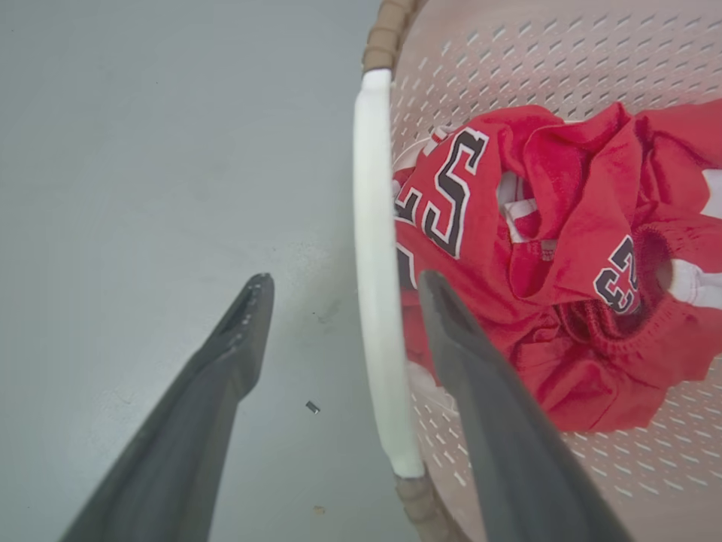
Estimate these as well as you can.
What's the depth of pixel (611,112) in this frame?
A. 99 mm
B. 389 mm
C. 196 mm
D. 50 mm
C.
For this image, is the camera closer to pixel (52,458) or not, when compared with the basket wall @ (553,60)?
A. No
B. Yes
A.
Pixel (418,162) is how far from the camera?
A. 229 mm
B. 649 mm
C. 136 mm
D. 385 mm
A.
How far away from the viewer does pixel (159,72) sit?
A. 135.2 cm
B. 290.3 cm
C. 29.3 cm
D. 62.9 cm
C.
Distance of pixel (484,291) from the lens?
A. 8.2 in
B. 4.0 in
A.
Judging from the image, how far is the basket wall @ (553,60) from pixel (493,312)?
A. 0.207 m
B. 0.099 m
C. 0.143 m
C.
